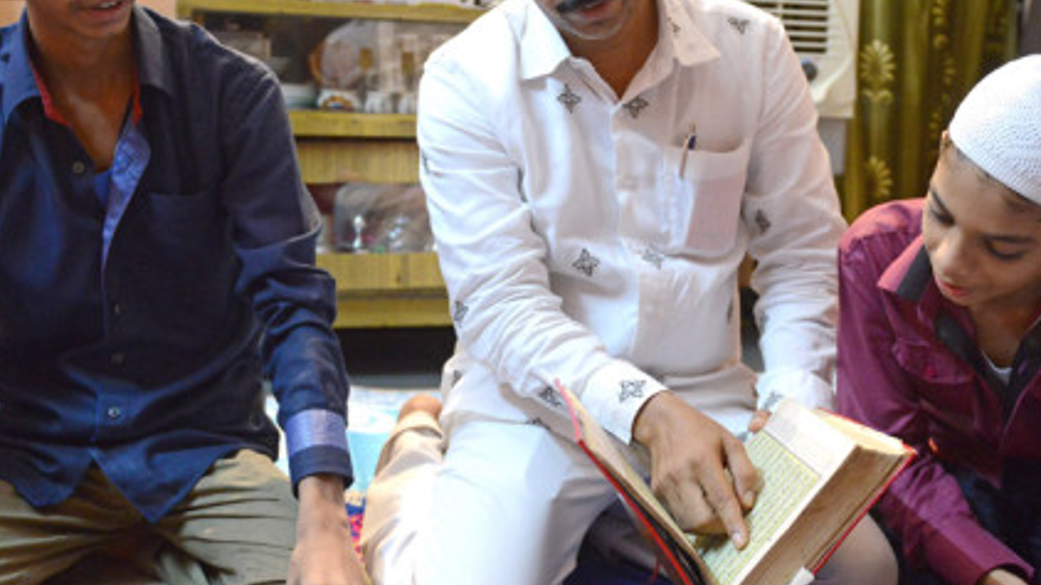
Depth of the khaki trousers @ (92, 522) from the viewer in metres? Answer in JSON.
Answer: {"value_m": 1.80}
